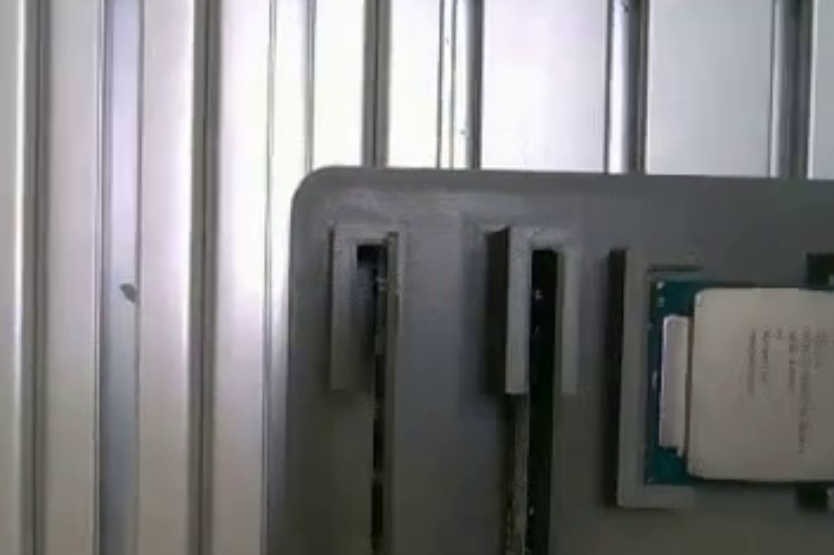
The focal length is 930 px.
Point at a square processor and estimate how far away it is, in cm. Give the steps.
Pixel: (766, 374)
Endpoints: (765, 482), (768, 286)
Size in the image = sqrt((768 - 765)^2 + (482 - 286)^2) = 196 px
Real size ≈ 4.3 cm
Distance = focal length * real size / size in the image = 930 * 4.3 / 196 = 20.4 cm
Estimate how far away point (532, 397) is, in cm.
19.5
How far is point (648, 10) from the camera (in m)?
0.221
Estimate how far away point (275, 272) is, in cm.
22.2
